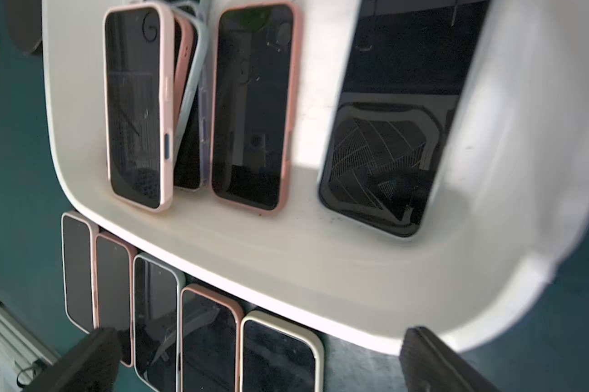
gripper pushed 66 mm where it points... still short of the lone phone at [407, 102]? Yes
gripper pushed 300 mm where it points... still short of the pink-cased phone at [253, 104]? No
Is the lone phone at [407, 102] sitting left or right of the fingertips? right
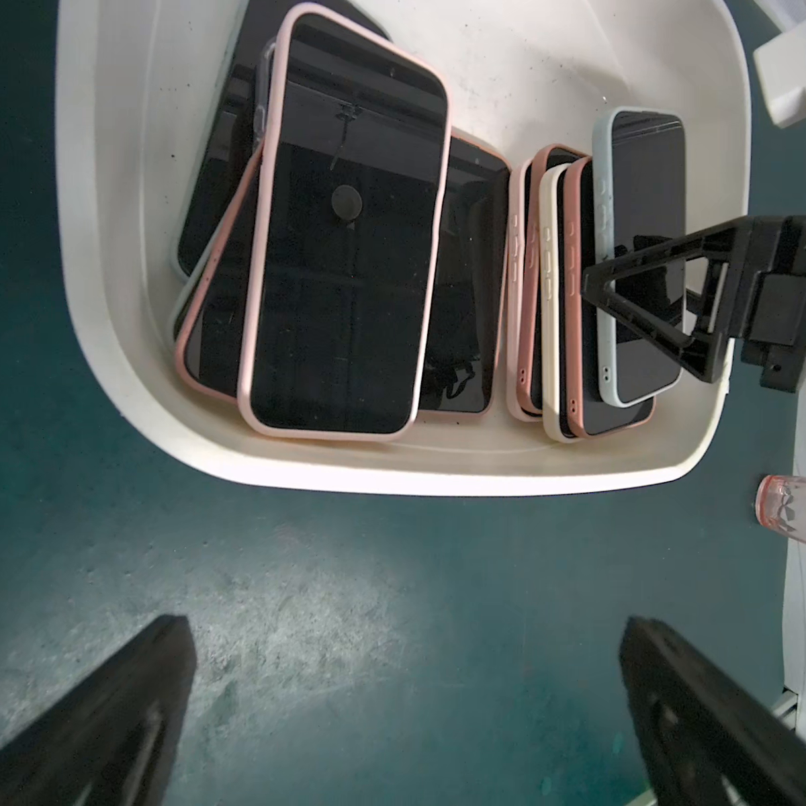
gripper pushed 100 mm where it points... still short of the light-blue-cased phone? Yes
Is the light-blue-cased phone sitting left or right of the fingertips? right
